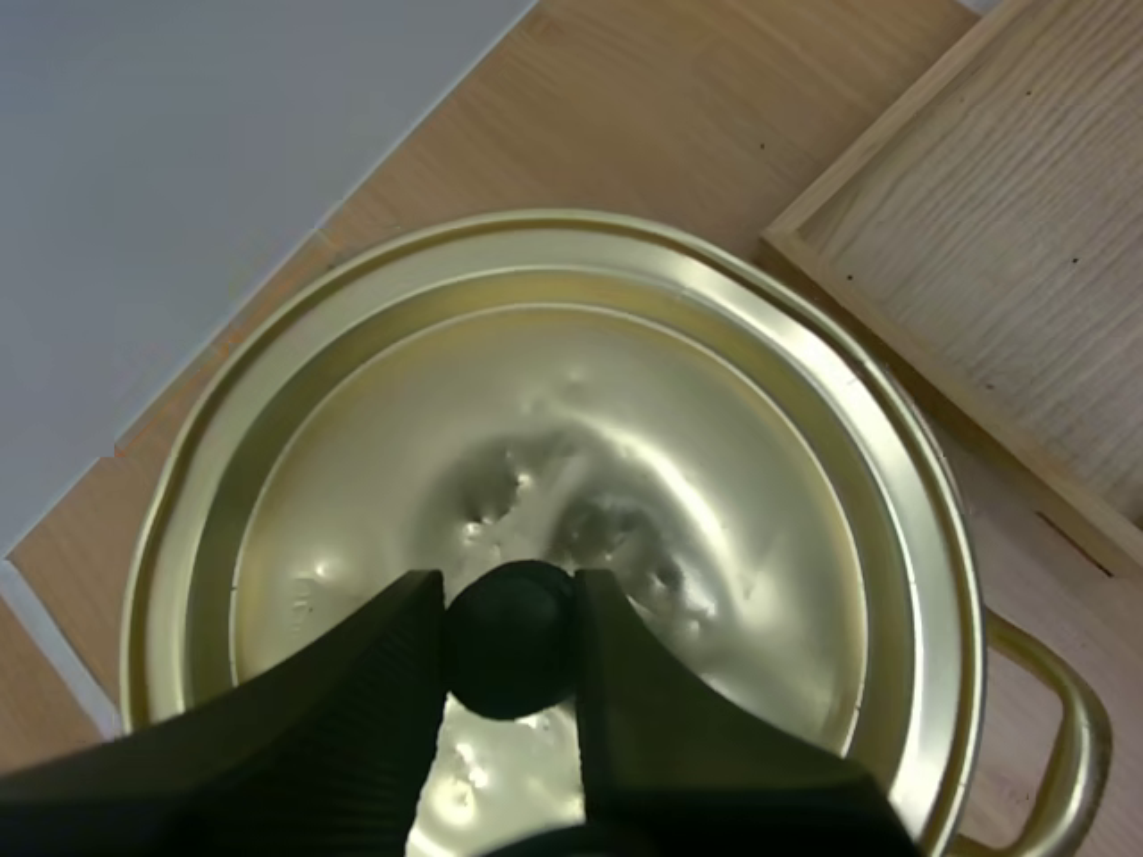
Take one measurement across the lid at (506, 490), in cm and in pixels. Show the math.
Real span ≈ 15.7 cm
Opposite edges: (180, 440), (971, 563)
Span in pixels = sqrt((971 - 180)^2 + (563 - 440)^2) = 801 px
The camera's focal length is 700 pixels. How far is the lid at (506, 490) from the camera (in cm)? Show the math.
Distance = focal length * real span / span in pixels = 700 * 15.7 / 801 = 13.7 cm
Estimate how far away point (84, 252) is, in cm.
32.1
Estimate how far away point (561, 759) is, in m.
0.138
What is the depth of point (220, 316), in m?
0.300
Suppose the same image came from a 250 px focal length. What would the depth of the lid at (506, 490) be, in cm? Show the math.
Distance = focal length * real span / span in pixels = 250 * 15.7 / 801 = 4.9 cm
